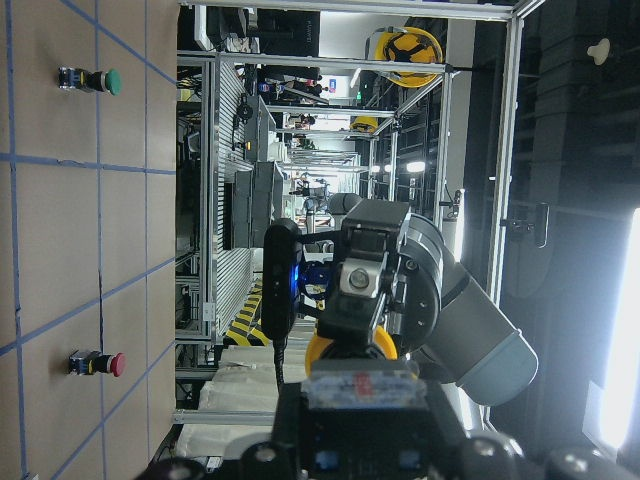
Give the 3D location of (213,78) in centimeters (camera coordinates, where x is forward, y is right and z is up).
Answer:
(178.5, -43.7, 61.2)

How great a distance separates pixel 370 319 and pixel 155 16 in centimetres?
105.7

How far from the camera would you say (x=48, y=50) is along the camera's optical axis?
0.649 m

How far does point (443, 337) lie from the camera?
1.322ft

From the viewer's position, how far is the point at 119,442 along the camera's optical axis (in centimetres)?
92.3

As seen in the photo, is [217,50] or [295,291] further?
[217,50]

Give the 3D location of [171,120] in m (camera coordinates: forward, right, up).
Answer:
(1.169, -0.391, 0.296)

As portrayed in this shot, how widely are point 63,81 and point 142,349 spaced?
582 millimetres

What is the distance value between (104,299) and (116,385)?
0.183 meters

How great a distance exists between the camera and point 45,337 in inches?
25.45

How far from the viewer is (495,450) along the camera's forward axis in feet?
0.336

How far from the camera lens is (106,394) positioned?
0.852 meters

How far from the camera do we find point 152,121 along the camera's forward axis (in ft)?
3.431

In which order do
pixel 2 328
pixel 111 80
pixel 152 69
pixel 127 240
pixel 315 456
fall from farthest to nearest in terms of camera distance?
1. pixel 152 69
2. pixel 127 240
3. pixel 111 80
4. pixel 2 328
5. pixel 315 456

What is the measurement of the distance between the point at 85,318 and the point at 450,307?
0.621m

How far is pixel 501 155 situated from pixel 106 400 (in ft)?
3.969

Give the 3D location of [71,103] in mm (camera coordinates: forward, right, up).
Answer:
(717, -394, 208)

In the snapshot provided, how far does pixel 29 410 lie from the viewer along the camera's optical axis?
611 millimetres

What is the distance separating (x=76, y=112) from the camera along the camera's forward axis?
0.731 meters

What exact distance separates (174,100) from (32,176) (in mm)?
636

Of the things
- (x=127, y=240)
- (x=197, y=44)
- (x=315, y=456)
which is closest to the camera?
(x=315, y=456)

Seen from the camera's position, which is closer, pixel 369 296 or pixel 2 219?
pixel 369 296
